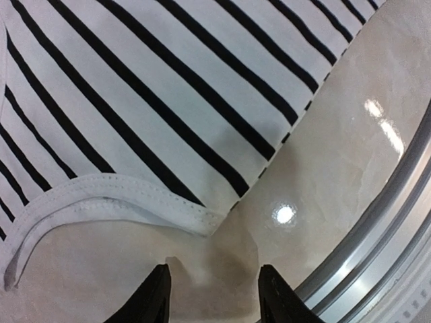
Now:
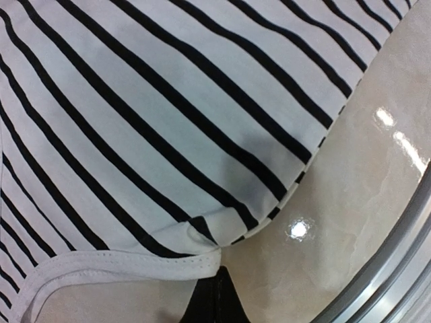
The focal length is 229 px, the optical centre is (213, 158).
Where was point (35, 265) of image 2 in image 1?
[25, 204]
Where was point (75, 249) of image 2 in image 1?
[76, 175]
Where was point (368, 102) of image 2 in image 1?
[369, 50]
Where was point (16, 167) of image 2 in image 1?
[19, 96]
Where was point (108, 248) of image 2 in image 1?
[114, 171]
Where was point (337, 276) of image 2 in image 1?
[346, 212]
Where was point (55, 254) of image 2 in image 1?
[50, 187]
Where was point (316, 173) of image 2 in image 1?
[325, 102]
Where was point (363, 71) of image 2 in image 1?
[365, 24]
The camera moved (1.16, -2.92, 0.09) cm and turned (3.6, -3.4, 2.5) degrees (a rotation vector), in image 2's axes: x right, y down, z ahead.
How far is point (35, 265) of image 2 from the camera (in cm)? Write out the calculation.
Match in image 1: (25, 204)
Lens distortion: too large to triangulate
Depth by eye ≈ 9.6 cm
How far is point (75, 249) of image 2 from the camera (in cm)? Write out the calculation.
Match in image 1: (76, 175)
Lens distortion: too large to triangulate
Depth by eye ≈ 9.4 cm
